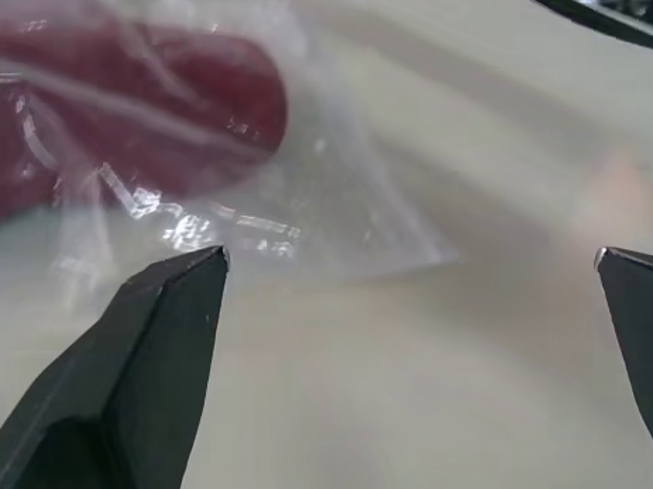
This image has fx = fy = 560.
Q: At what distance from the camera does point (343, 214) appear, in centimetres? Round it. Digits only.
A: 26
Q: How far is it from point (50, 189) over to point (583, 217), in centimetres? Round it. Digits only.
A: 27
Q: In this image, is point (550, 193) over 20 centimeters away from the camera? True or false?
A: true
Q: Which of point (50, 189) and point (186, 220) is the camera farther from?
A: point (186, 220)
Q: which of point (642, 357) and point (19, 52) does the camera see from farther away
A: point (19, 52)
Q: What's the z-distance of point (583, 217) from the camera, in centimetres? Round it. Digits only.
A: 31
Q: dist point (19, 52) to point (343, 214), in centimetres? Round it. Digits only.
A: 14
Q: Length of the straight line joining point (550, 193) and point (186, 220), in centimetres? Round it. Digits only.
A: 21
